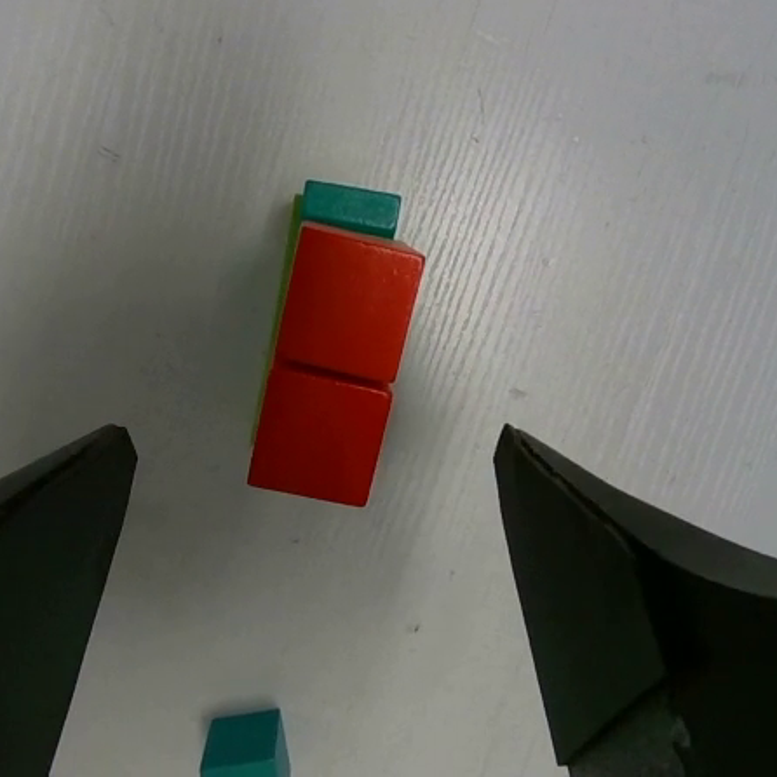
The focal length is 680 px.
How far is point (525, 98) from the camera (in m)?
0.21
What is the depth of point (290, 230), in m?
0.20
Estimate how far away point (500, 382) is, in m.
0.23
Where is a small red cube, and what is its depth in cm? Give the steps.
Location: (324, 420)
Edge pixels: (306, 495), (333, 375)
Span in the image = √((333 - 306)² + (495 - 375)²) = 123 px
Physical span ≈ 2.5 cm
Distance from the camera = focal length · physical span / span in the image = 680 · 2.5 / 123 = 13.8 cm
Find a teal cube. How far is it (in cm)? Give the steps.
Location: (246, 746)
Edge pixels: (206, 743), (284, 743)
Span in the image = 284 - 206 = 78 px
Physical span ≈ 2.7 cm
Distance from the camera = focal length · physical span / span in the image = 680 · 2.7 / 78 = 23.5 cm
